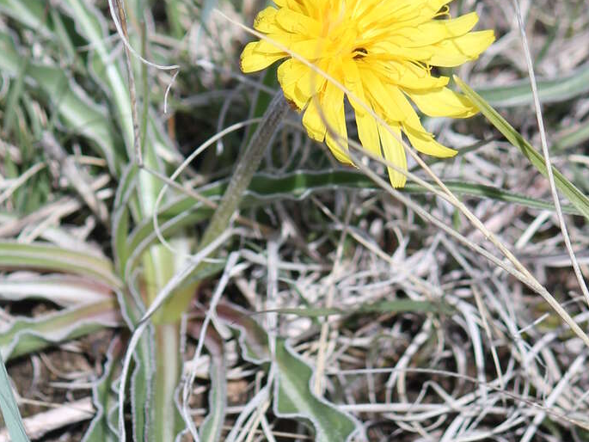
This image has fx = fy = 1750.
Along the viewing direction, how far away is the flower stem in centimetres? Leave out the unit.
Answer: 30.2
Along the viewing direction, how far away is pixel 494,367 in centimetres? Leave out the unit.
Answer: 31.2
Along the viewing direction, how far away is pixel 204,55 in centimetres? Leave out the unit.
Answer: 34.3
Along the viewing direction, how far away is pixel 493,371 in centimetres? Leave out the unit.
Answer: 31.7
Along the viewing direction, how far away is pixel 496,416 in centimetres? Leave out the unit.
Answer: 31.2
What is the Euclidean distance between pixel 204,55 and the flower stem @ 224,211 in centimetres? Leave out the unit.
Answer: 5.0
